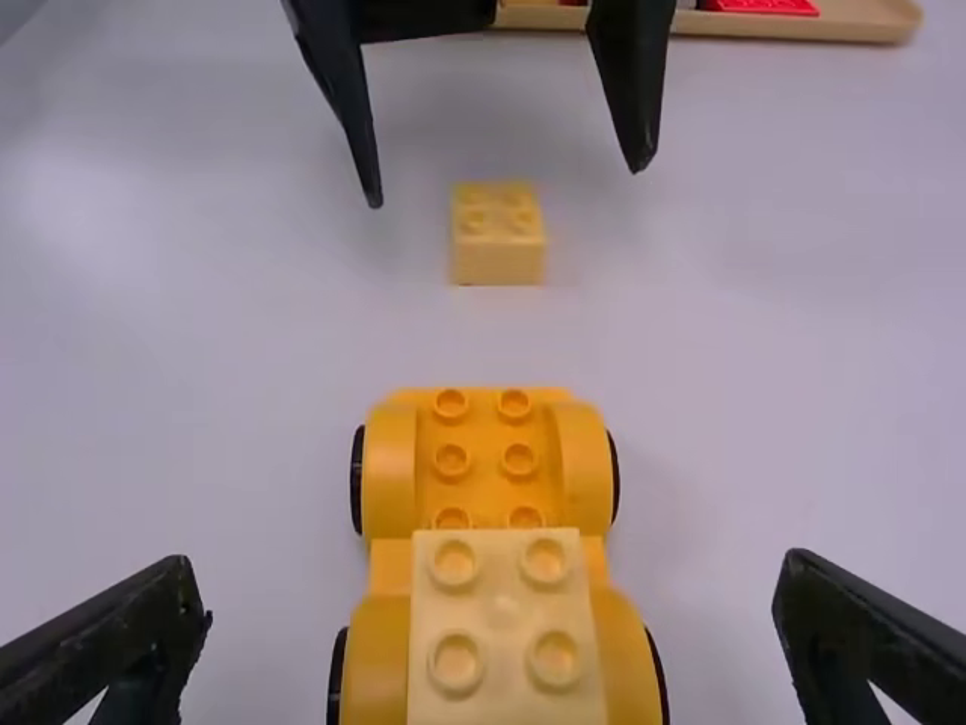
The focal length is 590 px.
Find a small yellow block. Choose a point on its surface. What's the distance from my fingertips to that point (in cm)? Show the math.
Where the fingertips would meet: pixel (489, 586), depth ~ 9.5 cm
Small yellow block: pixel (498, 242), depth ~ 19.9 cm
Forward = object depth - fingertip depth = 19.9 - 9.5 = 10.4 cm
Right of the fingertips ~ 0.4 cm
Down from the fingertips ~ -7.7 cm
Total distance = sqrt(forward**2 + right**2 + down**2) = sqrt(10.4**2 + 0.4**2 + (-7.7)**2) = 12.9 cm
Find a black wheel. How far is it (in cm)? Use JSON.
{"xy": [340, 642], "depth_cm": 11.0}
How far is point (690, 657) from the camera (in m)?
0.136
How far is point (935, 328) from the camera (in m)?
0.212
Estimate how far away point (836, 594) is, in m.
0.078
